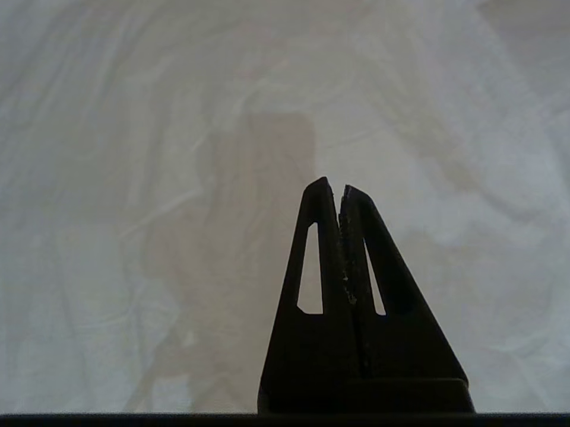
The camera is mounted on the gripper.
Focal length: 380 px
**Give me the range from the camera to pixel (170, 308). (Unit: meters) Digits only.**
0.24

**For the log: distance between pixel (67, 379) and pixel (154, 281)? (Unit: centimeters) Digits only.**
8

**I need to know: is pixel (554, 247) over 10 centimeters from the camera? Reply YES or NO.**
YES

